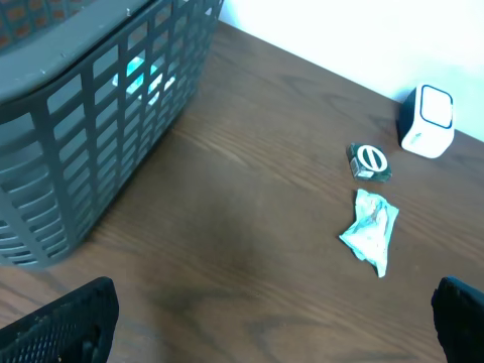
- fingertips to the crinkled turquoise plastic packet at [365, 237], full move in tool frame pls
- Right by 12.5 centimetres / down by 19.0 centimetres / forward by 29.5 centimetres.
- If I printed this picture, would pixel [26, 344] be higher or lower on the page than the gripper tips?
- Lower.
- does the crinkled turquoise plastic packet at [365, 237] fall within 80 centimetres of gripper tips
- Yep.
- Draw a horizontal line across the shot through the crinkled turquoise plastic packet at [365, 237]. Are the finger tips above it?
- Nope.
